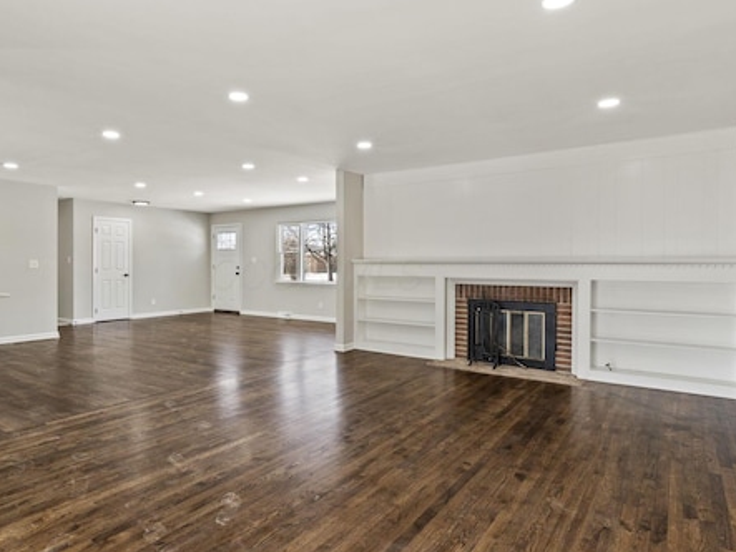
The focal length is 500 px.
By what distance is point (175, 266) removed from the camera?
11.2m

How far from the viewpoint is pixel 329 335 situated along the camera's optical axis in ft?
28.0

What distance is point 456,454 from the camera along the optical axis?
3345 mm

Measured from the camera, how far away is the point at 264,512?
8.07ft

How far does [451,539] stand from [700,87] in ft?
12.2

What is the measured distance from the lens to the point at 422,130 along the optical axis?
16.4ft

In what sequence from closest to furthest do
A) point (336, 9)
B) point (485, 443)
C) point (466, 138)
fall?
point (336, 9), point (485, 443), point (466, 138)

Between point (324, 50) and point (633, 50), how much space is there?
1.92 metres

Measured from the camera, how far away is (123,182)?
24.7 ft

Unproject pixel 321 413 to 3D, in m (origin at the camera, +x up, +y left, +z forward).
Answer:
(-1.13, 0.40, 4.13)

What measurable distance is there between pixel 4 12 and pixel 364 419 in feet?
11.5

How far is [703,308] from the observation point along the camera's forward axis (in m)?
5.30

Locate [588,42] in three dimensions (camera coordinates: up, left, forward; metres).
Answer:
(1.39, -1.30, 3.14)

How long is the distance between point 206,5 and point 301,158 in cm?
366

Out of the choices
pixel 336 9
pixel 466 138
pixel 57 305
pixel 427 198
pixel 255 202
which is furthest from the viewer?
pixel 255 202

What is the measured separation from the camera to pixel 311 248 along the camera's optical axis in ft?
34.6

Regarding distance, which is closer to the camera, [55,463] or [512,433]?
[55,463]

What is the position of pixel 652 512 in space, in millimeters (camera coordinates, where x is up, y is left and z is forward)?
(-1183, -1402, 2679)

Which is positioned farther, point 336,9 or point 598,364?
point 598,364

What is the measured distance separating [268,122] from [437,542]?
145 inches

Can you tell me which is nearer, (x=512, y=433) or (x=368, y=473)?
(x=368, y=473)

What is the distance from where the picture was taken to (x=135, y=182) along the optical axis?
296 inches

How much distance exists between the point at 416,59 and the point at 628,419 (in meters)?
3.25
